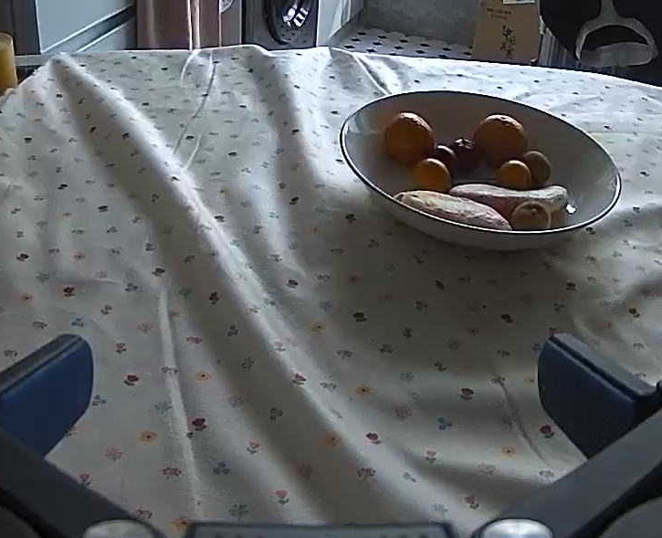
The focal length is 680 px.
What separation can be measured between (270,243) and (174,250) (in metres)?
0.062

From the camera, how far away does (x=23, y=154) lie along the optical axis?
0.500m

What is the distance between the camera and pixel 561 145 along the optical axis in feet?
1.719

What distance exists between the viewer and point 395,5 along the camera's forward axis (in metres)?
2.978

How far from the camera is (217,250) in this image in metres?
0.415

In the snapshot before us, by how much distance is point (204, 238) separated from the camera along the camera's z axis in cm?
42.3

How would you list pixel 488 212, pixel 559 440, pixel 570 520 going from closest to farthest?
pixel 570 520 < pixel 559 440 < pixel 488 212

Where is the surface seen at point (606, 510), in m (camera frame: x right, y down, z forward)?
(0.030, 0.028, 0.068)

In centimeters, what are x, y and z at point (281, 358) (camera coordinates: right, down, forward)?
(-2.5, 4.7, 35.0)

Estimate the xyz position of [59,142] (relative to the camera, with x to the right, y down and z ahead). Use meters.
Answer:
(-0.223, -0.099, 0.521)

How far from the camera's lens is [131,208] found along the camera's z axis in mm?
456

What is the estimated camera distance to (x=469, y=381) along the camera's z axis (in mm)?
354

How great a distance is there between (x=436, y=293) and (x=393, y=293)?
0.086 feet

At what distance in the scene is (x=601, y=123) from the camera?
24.73 inches

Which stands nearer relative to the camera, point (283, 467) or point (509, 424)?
point (283, 467)

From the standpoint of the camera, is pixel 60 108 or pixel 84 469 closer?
pixel 84 469

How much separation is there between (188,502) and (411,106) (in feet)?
1.235

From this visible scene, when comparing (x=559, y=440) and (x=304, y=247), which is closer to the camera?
(x=559, y=440)

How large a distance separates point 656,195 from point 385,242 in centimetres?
25.4

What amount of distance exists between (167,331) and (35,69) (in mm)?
431

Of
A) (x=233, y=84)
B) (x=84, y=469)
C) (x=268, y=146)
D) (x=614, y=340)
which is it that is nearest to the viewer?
(x=84, y=469)

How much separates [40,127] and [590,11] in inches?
47.63

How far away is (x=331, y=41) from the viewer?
2.728 m
